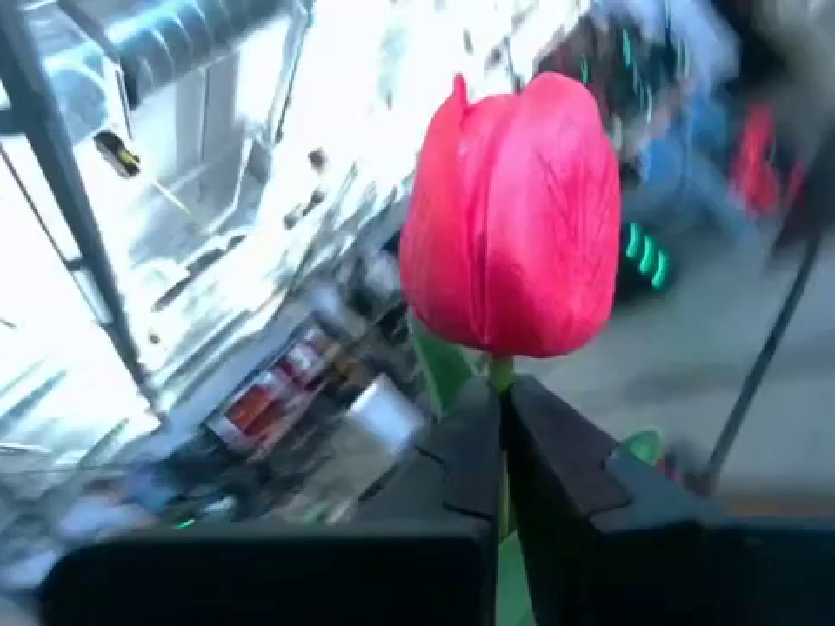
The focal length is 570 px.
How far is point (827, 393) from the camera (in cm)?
185.1
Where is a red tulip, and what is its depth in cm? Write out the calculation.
Location: (508, 244)
Endpoints: (510, 96), (510, 353)
Size in pixels = 353 − 96 = 257 px
Real size ≈ 4.4 cm
Distance = focal length × real size ÷ size in pixels = 570 × 4.4 ÷ 257 = 9.8 cm
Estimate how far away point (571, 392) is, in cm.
346.8
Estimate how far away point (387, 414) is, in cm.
474.2
